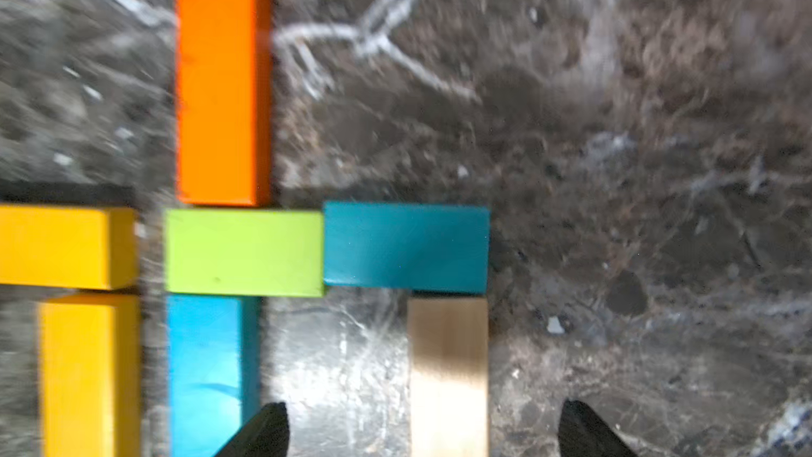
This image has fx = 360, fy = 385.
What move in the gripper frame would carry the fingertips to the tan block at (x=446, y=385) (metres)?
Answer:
Right 0.009 m, down 0.027 m and forward 0.032 m.
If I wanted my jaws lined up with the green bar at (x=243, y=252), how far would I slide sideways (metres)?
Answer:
Left 0.066 m.
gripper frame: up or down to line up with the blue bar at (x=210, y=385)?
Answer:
Down.
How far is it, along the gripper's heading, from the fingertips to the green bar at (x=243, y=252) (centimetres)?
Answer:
About 5.2 cm.
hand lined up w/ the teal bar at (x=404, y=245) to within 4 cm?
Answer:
Yep.
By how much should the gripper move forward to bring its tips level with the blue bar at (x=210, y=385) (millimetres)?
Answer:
About 34 mm.
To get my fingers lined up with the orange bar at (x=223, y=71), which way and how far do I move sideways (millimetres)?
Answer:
Left 73 mm.
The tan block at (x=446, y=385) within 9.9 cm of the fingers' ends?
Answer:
Yep.
